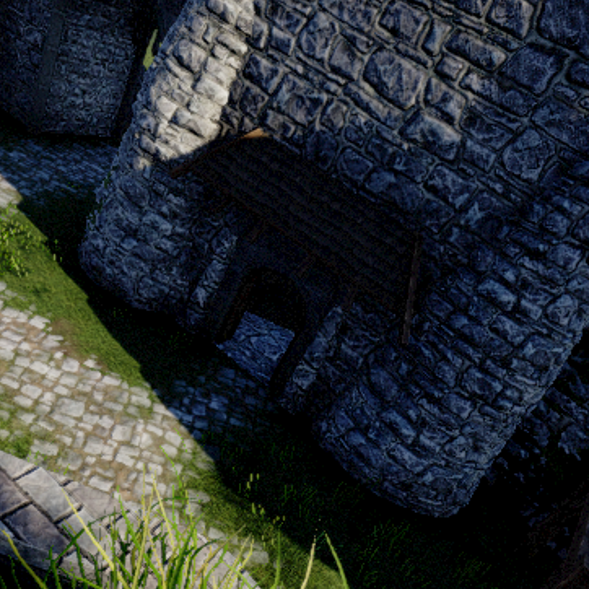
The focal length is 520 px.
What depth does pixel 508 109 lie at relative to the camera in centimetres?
928

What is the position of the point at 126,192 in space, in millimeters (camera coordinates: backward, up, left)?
(-12813, 2440, 4074)

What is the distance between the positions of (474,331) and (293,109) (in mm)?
5876

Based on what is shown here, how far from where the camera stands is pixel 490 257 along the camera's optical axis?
9680mm

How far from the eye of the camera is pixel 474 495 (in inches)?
475

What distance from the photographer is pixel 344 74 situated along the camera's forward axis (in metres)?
10.5

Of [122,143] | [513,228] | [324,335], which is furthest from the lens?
[122,143]

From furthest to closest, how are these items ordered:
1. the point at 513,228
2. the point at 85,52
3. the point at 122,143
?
1. the point at 85,52
2. the point at 122,143
3. the point at 513,228

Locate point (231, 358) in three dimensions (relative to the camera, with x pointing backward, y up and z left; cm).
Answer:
(-1336, -168, 160)

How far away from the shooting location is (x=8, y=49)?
1932 cm

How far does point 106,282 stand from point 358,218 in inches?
268

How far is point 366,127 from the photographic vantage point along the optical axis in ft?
34.5

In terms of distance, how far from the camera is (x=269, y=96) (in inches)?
448

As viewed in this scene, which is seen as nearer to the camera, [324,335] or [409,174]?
[409,174]

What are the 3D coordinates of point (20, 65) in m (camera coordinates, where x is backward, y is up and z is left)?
(-19.23, 8.17, 9.83)

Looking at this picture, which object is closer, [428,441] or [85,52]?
[428,441]

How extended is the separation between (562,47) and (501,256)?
3522 mm

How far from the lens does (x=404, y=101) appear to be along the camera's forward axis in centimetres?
1008

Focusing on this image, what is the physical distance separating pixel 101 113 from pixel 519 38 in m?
17.6

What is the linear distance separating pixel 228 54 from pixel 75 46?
10617 millimetres

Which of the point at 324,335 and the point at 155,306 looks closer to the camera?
the point at 324,335

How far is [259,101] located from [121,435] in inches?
294

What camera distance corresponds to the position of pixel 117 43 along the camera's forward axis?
20438 mm
